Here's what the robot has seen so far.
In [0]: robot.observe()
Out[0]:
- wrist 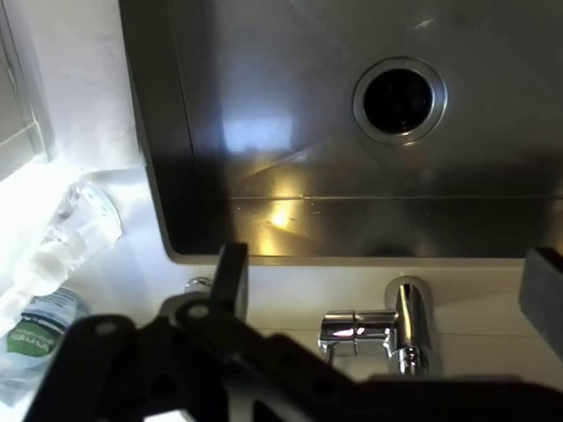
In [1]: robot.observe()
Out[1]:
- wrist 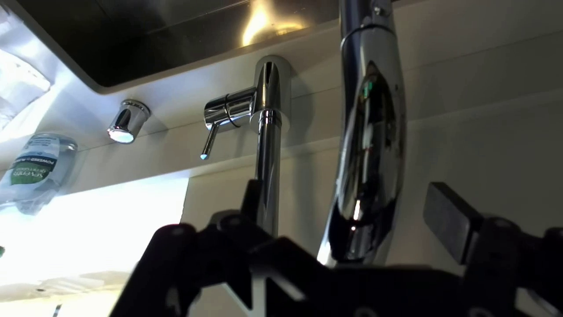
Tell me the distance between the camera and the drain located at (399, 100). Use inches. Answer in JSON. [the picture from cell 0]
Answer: {"answer_in": 26.0}
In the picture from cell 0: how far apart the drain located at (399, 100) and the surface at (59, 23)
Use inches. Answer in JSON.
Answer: {"answer_in": 15.9}
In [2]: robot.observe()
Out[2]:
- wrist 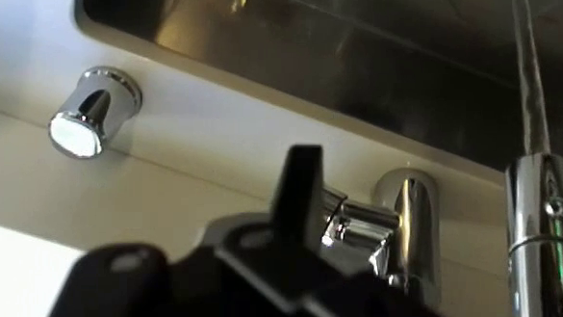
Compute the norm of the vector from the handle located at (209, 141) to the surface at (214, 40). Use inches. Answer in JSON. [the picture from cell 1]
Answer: {"answer_in": 8.5}
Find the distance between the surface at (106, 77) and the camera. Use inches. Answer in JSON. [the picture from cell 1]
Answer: {"answer_in": 21.1}
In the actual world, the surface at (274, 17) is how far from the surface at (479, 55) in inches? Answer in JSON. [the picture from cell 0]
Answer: {"answer_in": 10.0}
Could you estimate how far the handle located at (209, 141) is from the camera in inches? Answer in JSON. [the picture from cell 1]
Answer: {"answer_in": 16.8}
